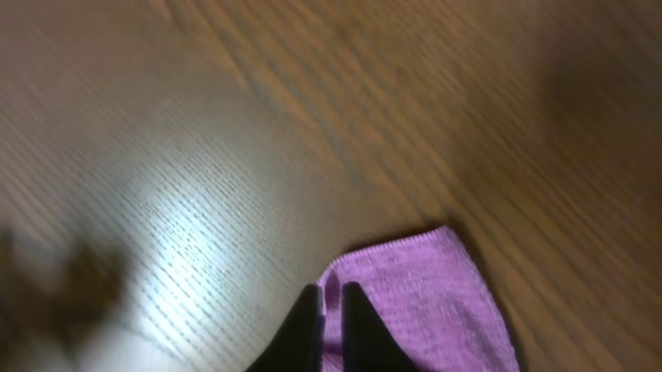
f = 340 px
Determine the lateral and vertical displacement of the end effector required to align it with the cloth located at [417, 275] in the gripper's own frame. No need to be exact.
Move 6 centimetres to the right and 8 centimetres down.

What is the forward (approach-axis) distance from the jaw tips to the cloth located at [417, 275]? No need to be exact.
11 centimetres.

